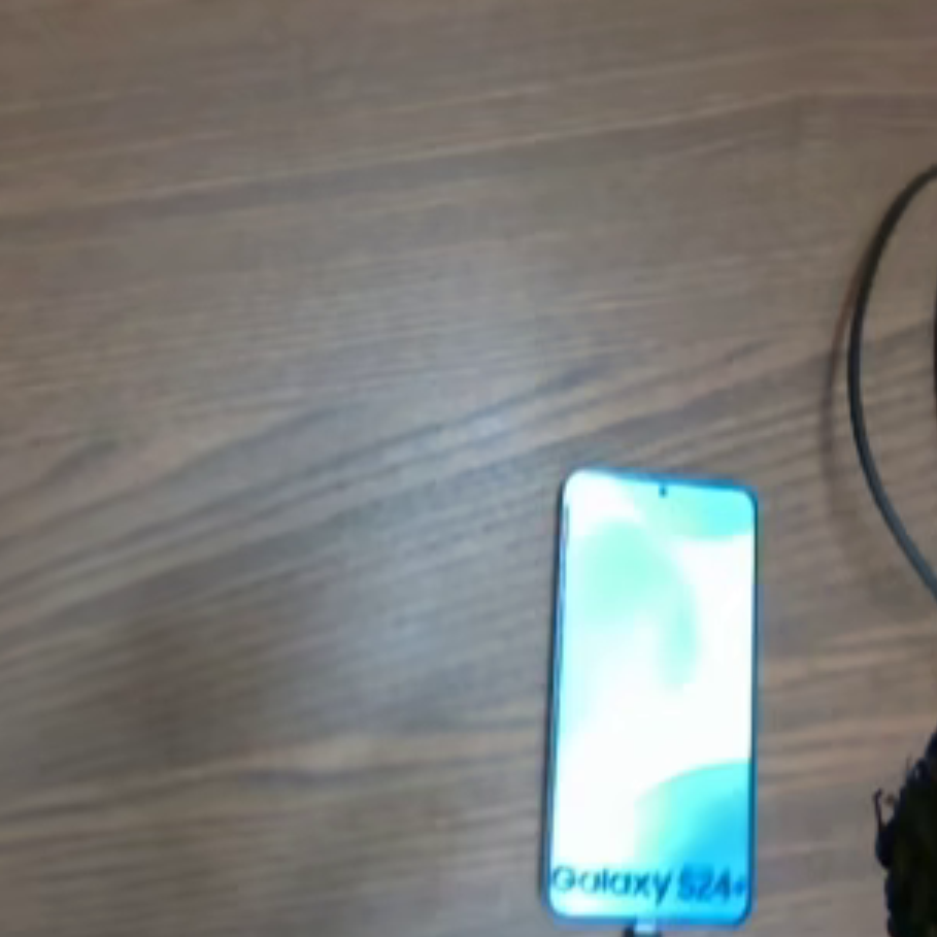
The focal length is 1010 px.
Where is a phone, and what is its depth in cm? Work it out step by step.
Pixel: (644, 855)
Opposite edges: (644, 922), (665, 477)
Size in pixels = √((665 - 644)² + (922 - 477)²) = 445 px
True size ≈ 15.8 cm
Distance = focal length × true size / size in pixels = 1010 × 15.8 / 445 = 35.9 cm
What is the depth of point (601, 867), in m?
0.352
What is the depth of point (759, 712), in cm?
37.5
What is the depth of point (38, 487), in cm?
36.1
